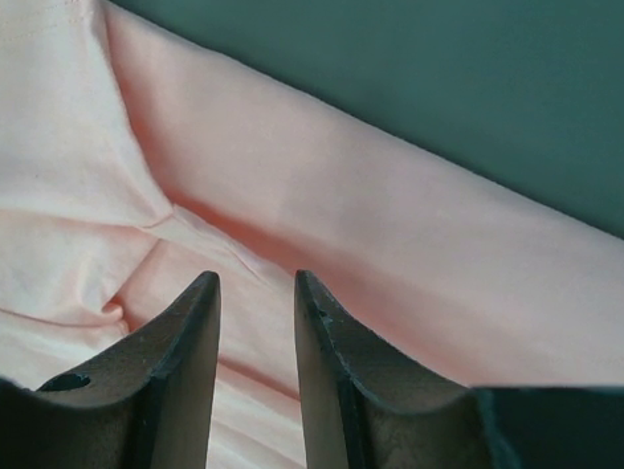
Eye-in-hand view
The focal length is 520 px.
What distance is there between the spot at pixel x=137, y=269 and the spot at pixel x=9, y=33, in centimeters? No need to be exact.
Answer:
11
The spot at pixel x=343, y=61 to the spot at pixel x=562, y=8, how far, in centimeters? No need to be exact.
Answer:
7
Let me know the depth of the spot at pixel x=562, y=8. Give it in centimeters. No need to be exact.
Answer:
17
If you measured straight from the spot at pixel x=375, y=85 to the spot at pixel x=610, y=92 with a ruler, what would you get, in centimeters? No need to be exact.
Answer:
8
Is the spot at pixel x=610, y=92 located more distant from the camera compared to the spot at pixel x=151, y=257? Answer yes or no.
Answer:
no
